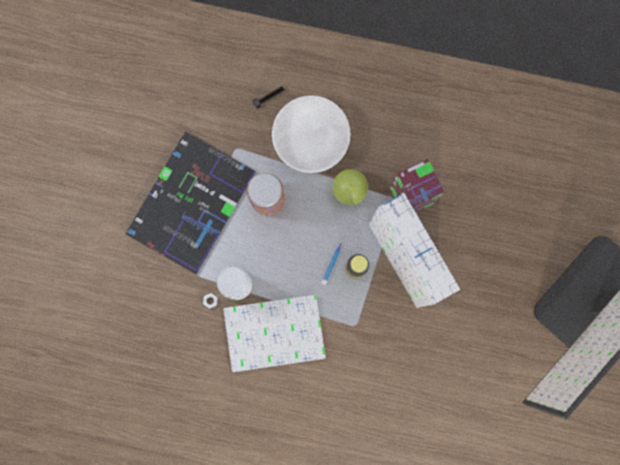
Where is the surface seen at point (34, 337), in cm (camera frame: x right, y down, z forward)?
(-55.1, 21.0, 214.1)

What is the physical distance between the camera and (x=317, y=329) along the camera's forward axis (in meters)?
2.126

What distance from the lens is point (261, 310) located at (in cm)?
213.0

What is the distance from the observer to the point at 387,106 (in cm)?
218.2

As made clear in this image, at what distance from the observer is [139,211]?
7.058 feet

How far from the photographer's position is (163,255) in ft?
7.032

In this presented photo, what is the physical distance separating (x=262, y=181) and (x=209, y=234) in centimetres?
19.7

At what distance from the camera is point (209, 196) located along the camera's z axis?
2154 mm

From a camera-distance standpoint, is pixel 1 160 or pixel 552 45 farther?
pixel 552 45

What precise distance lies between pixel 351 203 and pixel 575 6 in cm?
109.4

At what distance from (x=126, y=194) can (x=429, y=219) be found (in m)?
0.615

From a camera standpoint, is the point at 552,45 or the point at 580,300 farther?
the point at 552,45

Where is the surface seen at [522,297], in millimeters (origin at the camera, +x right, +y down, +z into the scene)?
(426, 131, 2146)

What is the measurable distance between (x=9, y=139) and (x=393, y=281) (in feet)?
2.730

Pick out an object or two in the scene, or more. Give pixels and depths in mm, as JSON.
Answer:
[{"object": "box", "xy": [412, 252], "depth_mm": 1838}, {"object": "jar", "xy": [234, 283], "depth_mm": 2027}]

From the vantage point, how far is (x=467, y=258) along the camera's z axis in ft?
7.065

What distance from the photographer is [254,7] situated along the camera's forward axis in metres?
2.841

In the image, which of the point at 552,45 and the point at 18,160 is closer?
the point at 18,160
